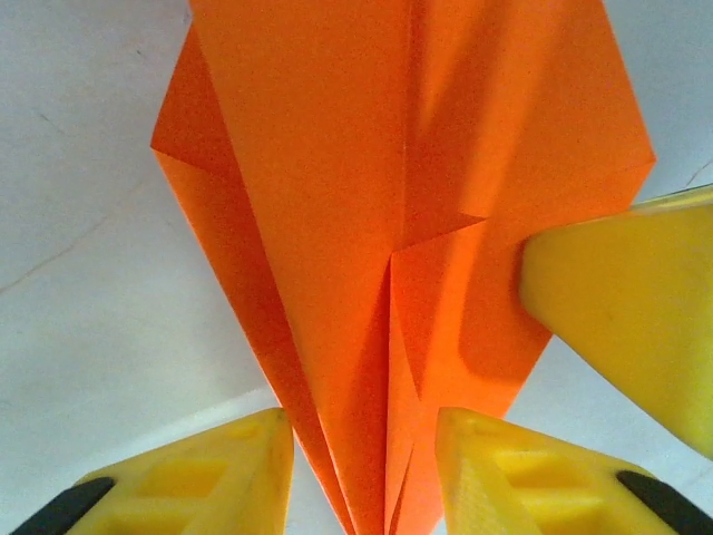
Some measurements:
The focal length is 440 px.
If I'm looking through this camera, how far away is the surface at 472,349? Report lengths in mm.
95 millimetres
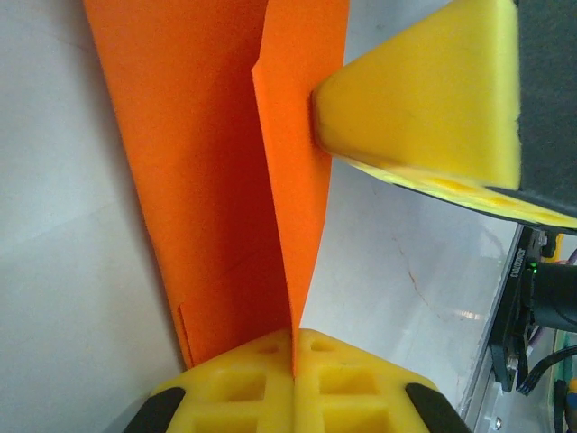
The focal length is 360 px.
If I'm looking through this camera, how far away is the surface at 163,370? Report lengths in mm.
73 millimetres
